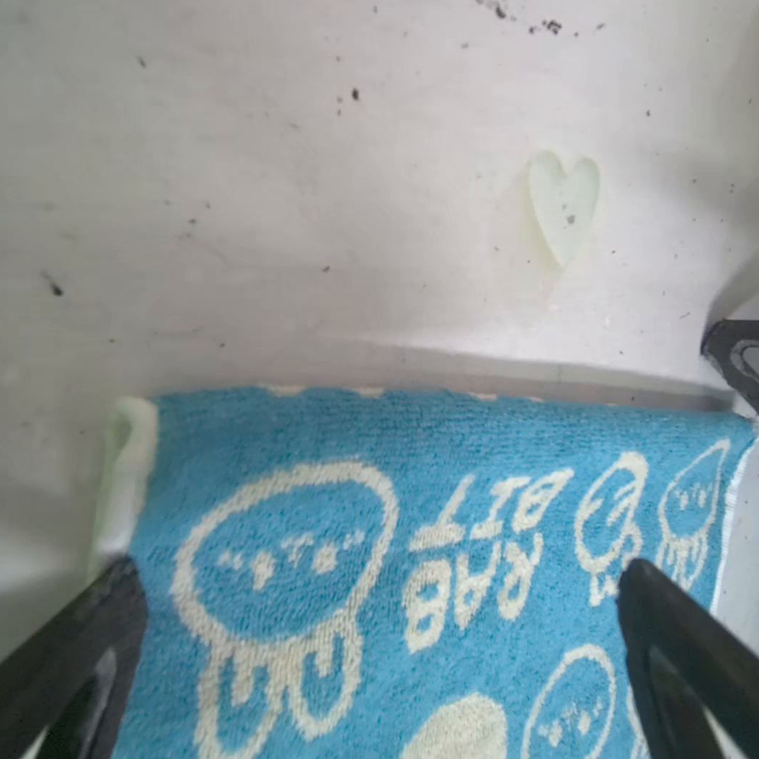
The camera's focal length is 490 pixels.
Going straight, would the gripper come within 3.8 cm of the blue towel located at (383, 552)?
Yep
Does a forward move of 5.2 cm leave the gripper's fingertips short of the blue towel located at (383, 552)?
Nope
